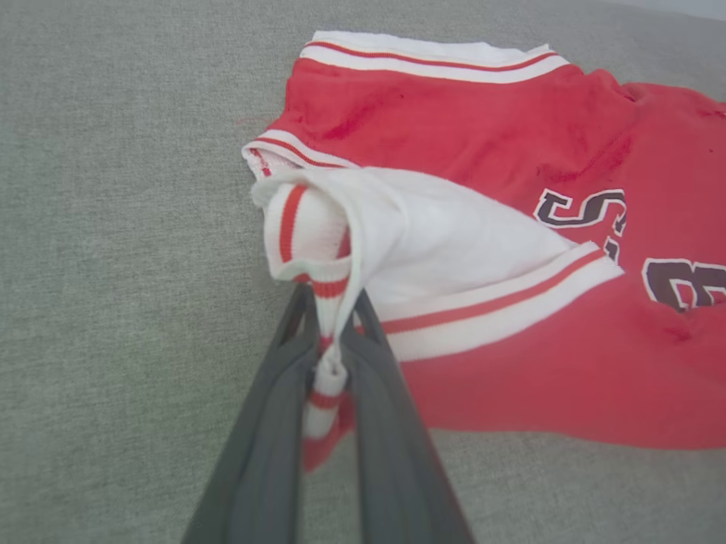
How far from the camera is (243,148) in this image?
185 mm

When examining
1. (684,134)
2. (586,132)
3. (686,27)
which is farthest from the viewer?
(686,27)

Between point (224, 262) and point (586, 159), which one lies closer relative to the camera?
point (224, 262)

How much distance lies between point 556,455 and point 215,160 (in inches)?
8.36

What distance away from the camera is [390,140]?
194 millimetres

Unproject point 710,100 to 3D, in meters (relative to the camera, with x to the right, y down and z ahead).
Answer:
(0.273, -0.135, 0.284)

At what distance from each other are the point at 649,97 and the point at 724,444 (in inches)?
8.98

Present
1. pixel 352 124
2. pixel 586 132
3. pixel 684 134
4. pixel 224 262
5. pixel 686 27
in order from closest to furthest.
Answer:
pixel 224 262, pixel 352 124, pixel 586 132, pixel 684 134, pixel 686 27

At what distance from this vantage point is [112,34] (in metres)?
0.198

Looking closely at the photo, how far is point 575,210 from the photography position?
0.211 meters

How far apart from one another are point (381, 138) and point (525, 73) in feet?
0.354

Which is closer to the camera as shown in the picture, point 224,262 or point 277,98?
point 224,262

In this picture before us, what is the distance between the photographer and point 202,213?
169 millimetres

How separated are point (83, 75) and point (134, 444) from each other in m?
0.188

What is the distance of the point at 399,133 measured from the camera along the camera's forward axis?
196 millimetres

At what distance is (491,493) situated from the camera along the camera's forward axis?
0.159 metres

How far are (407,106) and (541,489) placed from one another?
198mm

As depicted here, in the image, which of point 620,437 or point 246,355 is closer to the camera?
point 246,355

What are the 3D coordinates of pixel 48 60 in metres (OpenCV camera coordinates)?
(-0.170, -0.115, 0.183)

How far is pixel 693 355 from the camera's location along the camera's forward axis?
187mm

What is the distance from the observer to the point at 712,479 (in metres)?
0.189

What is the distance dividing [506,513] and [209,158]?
0.689ft

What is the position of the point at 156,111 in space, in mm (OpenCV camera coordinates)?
(-107, -84, 183)
